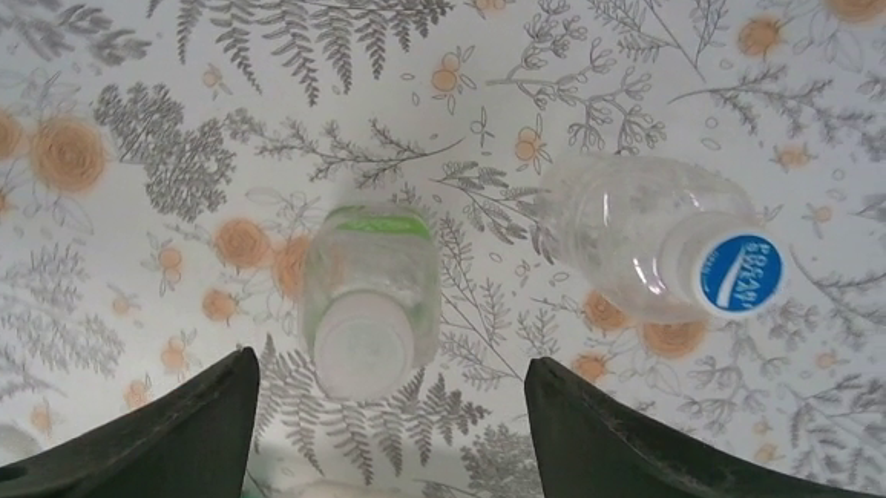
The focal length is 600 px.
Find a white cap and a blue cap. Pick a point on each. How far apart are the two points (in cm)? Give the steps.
White cap: at (360, 345), depth: about 19.7 cm
Blue cap: at (741, 273), depth: about 18.1 cm
Offset across the image: about 11.8 cm
Depth offset = 19.7 - 18.1 = 1.6 cm
Total distance = sqrt(offset across the image^2 + depth offset^2) = sqrt(11.8^2 + 1.6^2) = 11.9 cm
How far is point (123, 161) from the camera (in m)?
0.333
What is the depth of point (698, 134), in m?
0.329
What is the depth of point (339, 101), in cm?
32.5
